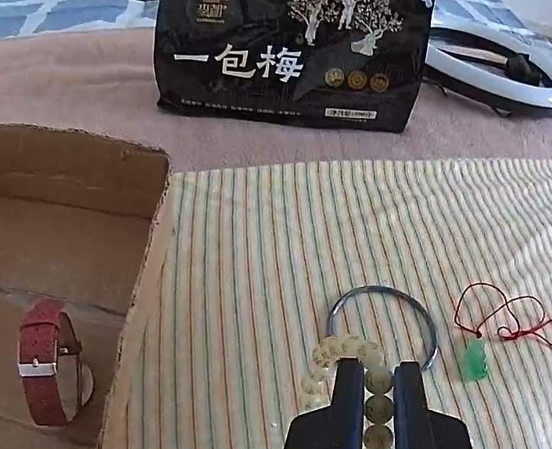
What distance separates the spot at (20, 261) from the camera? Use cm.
29.3
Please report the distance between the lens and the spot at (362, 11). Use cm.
38.3
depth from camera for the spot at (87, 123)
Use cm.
41.4
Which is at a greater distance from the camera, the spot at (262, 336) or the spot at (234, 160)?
spot at (234, 160)
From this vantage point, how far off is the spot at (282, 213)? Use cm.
35.2
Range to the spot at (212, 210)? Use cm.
34.9
